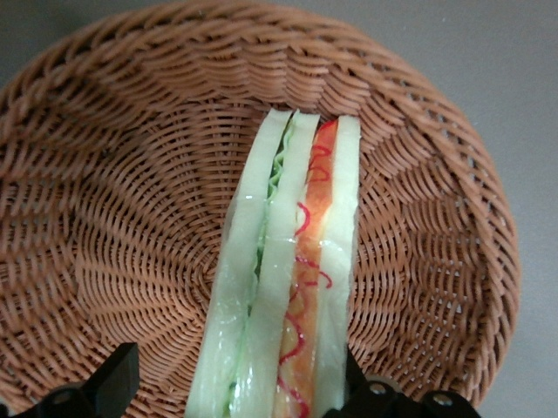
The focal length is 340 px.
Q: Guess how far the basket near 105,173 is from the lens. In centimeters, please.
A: about 19.7 centimeters
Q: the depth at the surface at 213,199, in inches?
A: about 7.8 inches
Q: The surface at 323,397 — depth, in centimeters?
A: about 10.7 centimeters
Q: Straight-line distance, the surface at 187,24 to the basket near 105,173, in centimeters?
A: about 10.6 centimeters
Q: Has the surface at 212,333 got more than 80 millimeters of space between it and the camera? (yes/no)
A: yes
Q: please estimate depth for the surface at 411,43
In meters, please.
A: about 0.186 meters
